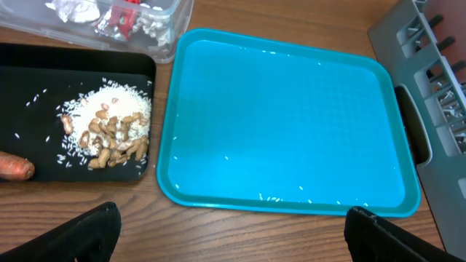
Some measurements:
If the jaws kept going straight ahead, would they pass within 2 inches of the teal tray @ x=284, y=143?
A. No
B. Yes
A
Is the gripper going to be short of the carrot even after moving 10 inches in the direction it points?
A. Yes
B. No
B
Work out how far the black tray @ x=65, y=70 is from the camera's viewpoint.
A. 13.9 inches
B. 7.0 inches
A
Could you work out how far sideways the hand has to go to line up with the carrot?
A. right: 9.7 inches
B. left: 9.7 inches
B
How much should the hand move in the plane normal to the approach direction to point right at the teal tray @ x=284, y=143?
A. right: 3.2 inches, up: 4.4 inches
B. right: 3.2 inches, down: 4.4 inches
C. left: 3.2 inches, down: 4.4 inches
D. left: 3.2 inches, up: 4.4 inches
B
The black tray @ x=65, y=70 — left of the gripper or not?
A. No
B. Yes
B
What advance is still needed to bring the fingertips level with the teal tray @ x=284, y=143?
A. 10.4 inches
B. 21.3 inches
A
